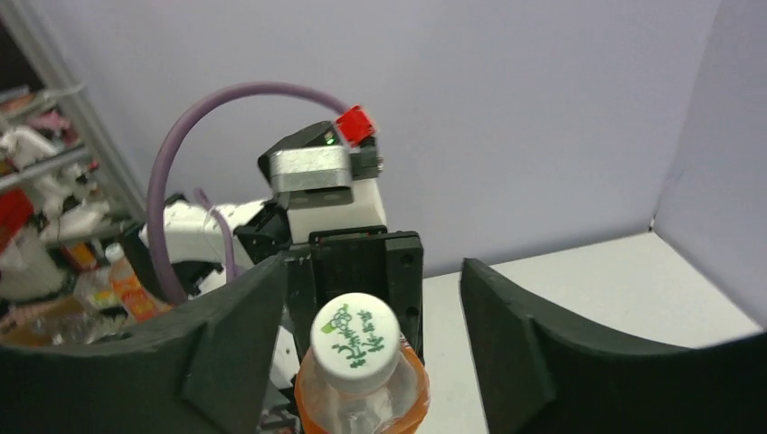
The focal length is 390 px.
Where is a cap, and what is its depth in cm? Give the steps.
Position in the image: (355, 325)
Edge pixels: (355, 293), (355, 392)
Size in pixels = 392 - 293 = 99 px
Actual size ≈ 3.2 cm
Depth = focal length · actual size / size in pixels = 390 · 3.2 / 99 = 12.6 cm
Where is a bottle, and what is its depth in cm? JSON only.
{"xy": [360, 380], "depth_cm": 12.2}
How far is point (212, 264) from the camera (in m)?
0.54
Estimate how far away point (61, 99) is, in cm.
58.1
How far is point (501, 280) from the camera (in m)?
0.12
